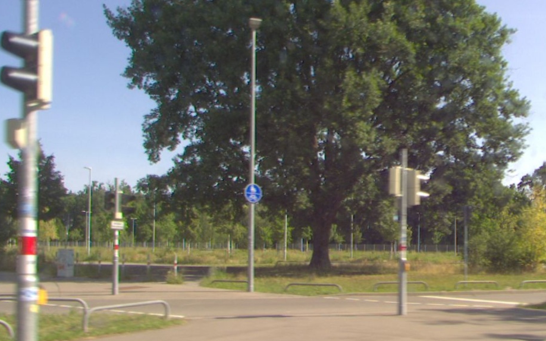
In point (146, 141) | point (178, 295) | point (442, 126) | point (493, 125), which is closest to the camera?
point (178, 295)

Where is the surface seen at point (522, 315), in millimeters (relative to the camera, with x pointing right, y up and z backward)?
(5553, -3084, -12114)

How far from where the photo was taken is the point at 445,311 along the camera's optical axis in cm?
1287

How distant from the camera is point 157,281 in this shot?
2288cm

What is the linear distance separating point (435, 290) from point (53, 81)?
16.2m

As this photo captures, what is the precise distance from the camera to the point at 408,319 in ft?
37.6

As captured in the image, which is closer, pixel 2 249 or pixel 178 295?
pixel 178 295

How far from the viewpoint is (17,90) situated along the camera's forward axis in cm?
538

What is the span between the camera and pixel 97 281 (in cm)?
2281

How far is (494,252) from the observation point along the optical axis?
31.0 meters

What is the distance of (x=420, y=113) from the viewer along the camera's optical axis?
27.3 meters

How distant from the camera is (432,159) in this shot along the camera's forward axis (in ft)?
85.9

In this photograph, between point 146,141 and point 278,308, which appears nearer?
point 278,308

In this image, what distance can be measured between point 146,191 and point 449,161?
1752 cm

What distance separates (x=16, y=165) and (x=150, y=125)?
6703 millimetres

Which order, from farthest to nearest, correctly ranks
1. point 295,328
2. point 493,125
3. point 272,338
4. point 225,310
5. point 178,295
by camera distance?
point 493,125 > point 178,295 > point 225,310 > point 295,328 > point 272,338

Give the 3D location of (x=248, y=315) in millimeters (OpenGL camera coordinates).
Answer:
(-523, -3021, -12807)

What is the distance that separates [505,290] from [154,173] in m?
21.3

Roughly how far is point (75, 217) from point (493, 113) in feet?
74.2

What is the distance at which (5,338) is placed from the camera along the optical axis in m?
9.30

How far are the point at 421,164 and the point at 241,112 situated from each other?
981 cm

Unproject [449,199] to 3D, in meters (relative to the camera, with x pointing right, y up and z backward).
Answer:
(8.78, -1.30, -28.12)

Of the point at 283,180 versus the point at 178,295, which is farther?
the point at 283,180
